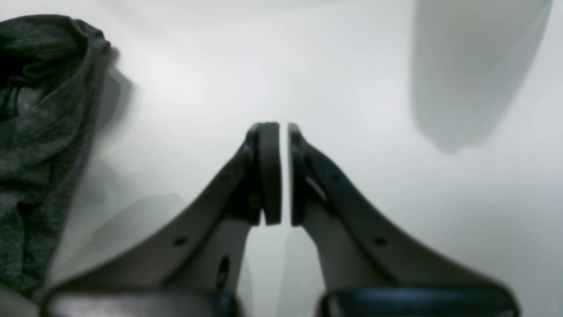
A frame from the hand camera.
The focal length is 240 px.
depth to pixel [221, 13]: 222 mm.
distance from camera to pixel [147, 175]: 183 mm.
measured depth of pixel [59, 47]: 179 mm.
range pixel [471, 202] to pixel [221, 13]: 264 mm.
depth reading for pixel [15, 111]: 177 mm.
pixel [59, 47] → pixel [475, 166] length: 334 mm.
